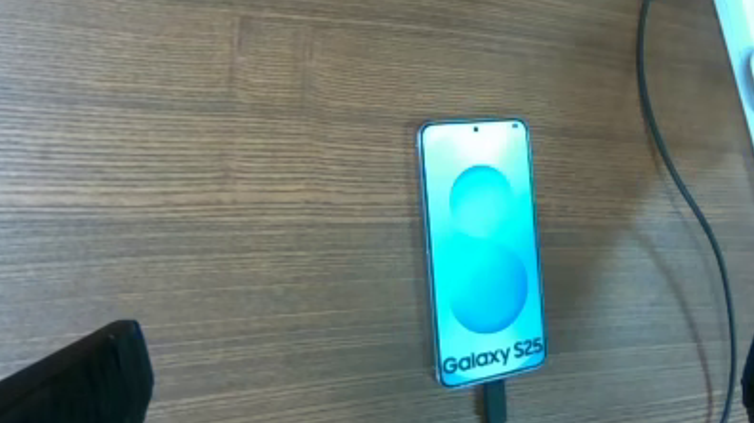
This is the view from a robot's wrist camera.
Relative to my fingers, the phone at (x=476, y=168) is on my right.
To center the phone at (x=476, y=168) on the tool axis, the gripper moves 1.2 centimeters right and 10.2 centimeters down.
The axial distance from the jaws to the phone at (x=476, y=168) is 23.9 centimeters.
